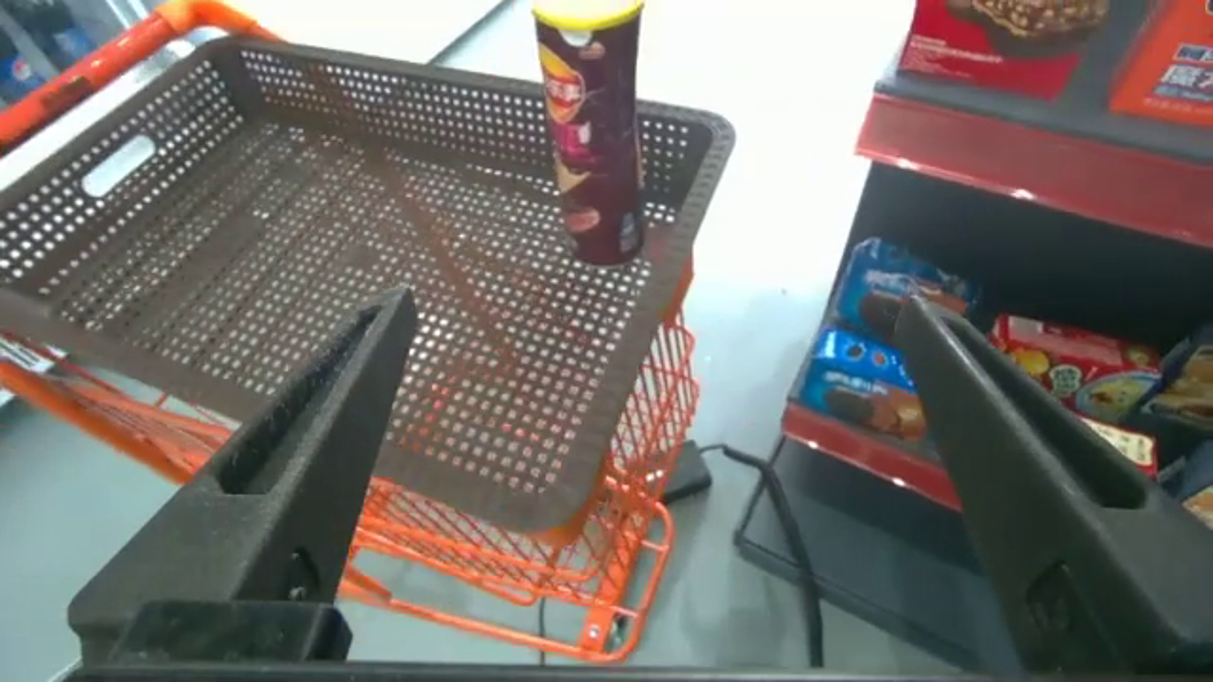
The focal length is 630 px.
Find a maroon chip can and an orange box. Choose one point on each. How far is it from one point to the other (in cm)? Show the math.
Maroon chip can: at (582, 35), depth ≈ 33.5 cm
Orange box: at (1164, 91), depth ≈ 34.9 cm
Gap across the image ≈ 32.7 cm
Depth gap = 34.9 - 33.5 = 1.4 cm
Straight-line distance = √(gap across the image² + depth gap²) = √(32.7² + 1.4²) = 32.7 cm
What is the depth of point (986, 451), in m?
0.097
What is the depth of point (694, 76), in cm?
184.4
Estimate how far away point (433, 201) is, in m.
0.543
